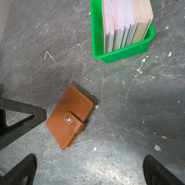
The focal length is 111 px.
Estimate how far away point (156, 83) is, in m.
0.175
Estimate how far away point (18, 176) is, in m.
0.072
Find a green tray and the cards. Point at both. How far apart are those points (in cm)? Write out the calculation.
Green tray: at (127, 53), depth ≈ 18.9 cm
Cards: at (125, 22), depth ≈ 16.2 cm
Gap across the image ≈ 3.4 cm
Depth gap = 18.9 - 16.2 = 2.7 cm
Total distance = sqrt(gap across the image^2 + depth gap^2) = sqrt(3.4^2 + 2.7^2) = 4.3 cm
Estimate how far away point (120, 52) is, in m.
0.182
